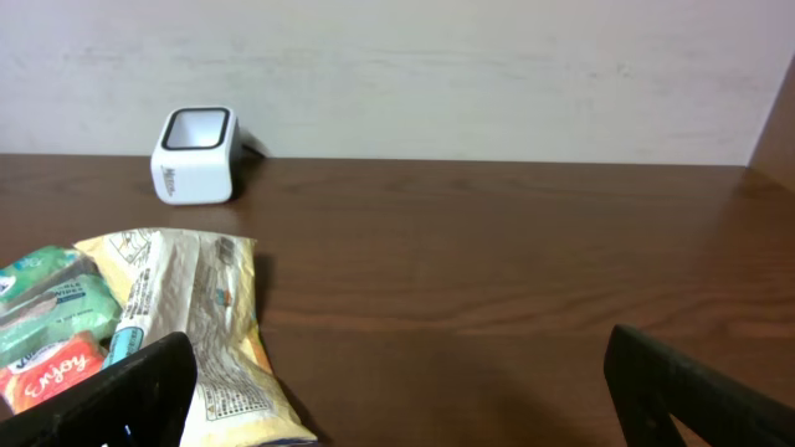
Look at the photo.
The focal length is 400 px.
What is the Euclidean distance from the gripper fingertips to the packet at (59, 365)? Roughly is fine.
=> 253 mm
